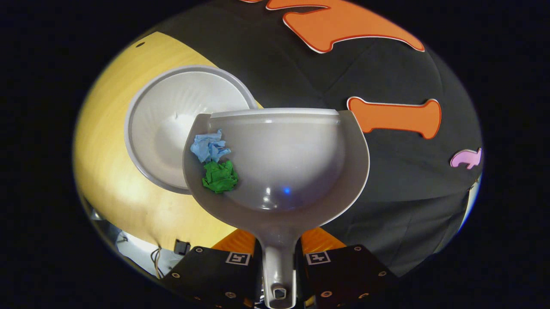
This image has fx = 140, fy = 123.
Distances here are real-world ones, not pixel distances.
<question>Checking: how far is pixel <323, 111> from pixel <231, 115>?</question>
<answer>approximately 115 mm</answer>
<question>From this vantage point, how far off is pixel <244, 220>?</question>
<answer>approximately 119 mm</answer>
<question>I'd like the distance from the camera to pixel <231, 115>.</question>
<answer>approximately 165 mm</answer>
